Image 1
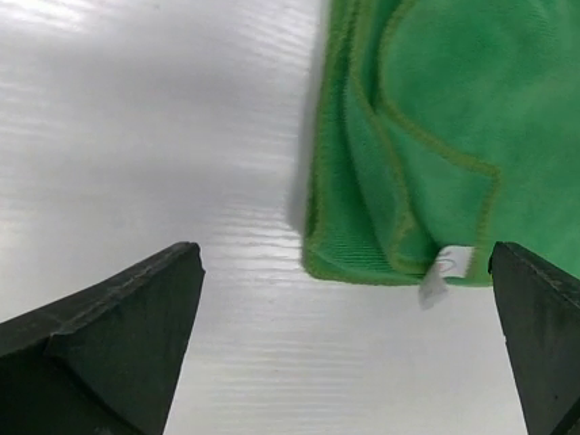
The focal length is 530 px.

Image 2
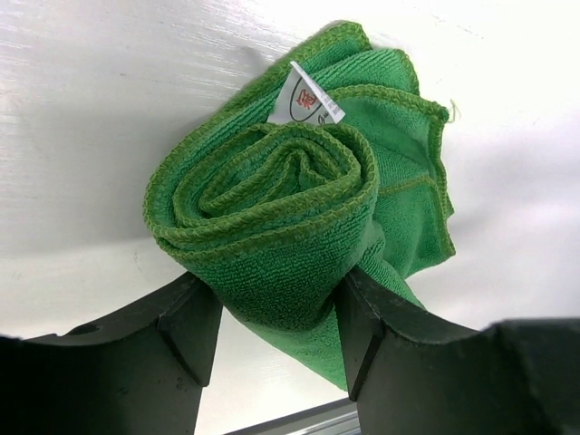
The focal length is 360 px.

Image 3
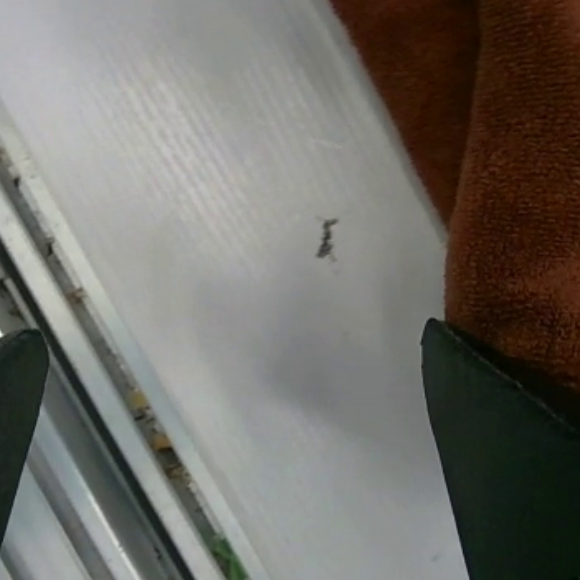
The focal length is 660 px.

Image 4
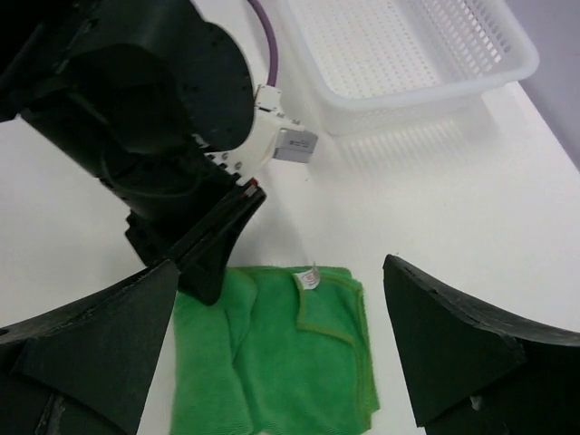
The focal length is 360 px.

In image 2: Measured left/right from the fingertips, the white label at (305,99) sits 0.011 metres to the right.
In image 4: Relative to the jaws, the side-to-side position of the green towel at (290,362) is 0.004 metres to the right.
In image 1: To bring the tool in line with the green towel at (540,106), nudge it right.
